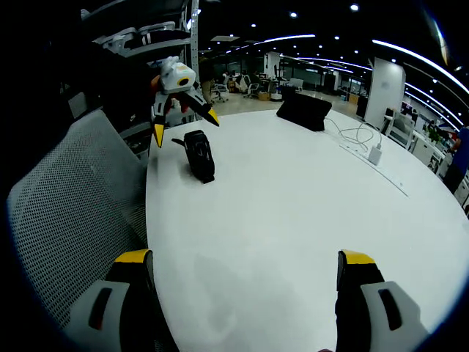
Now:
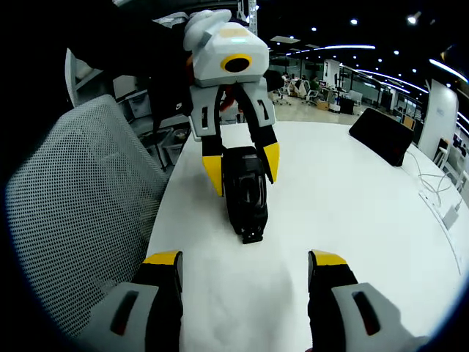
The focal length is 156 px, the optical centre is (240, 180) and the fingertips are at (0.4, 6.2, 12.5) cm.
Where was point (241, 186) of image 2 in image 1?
[196, 148]
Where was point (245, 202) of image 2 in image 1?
[199, 156]
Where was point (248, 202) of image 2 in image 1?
[201, 156]
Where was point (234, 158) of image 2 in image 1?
[190, 136]
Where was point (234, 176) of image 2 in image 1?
[192, 145]
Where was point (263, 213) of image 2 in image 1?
[211, 163]
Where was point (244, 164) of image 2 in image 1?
[196, 137]
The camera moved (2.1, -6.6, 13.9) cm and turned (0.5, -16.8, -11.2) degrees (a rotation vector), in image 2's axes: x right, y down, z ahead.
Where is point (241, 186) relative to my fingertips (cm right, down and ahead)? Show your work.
In image 1: (196, 148)
Lens distortion: too large to triangulate
Estimated depth ≈ 15.3 cm
Right of the camera = (x − centre x) × depth ÷ focal length = (241 − 240) × 15.3 ÷ 156 = 0.1 cm
Down from the camera = (y − centre y) × depth ÷ focal length = (186 − 180) × 15.3 ÷ 156 = 0.6 cm
Offset = (right, down, depth) − fingertips = (0.1, 0.6, 15.3) − (0.4, 6.2, 12.5) = (-0.3, -5.6, 2.8) cm
Between the fingers? no
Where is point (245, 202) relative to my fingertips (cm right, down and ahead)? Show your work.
In image 1: (199, 156)
Lens distortion: small
Corrected for the turn = (199, 156) rotated by (-0.5, 16.8, 11.2) degrees = (250, 155)
Parallax in y = 155 − 202 = -47 px
Pixels from centre = 155 − 180 = -25 px
Depth = (focal length × move down − pixels from centre × move ahead) ÷ parallax = (156 × (-6.6) − (-25) × 13.9) ÷ (-47) = (-1029.6 − (-347.5)) ÷ (-47) = -682.1 ÷ (-47) = 14.5 cm
Right of the camera = (x − centre x) × depth ÷ focal length = (245 − 240) × 14.5 ÷ 156 = 0.5 cm
Down from the camera = (y − centre y) × depth ÷ focal length = (202 − 180) × 14.5 ÷ 156 = 2.0 cm
Offset = (right, down, depth) − fingertips = (0.5, 2.0, 14.5) − (0.4, 6.2, 12.5) = (0.1, -4.2, 2.0) cm
Between the fingers? no
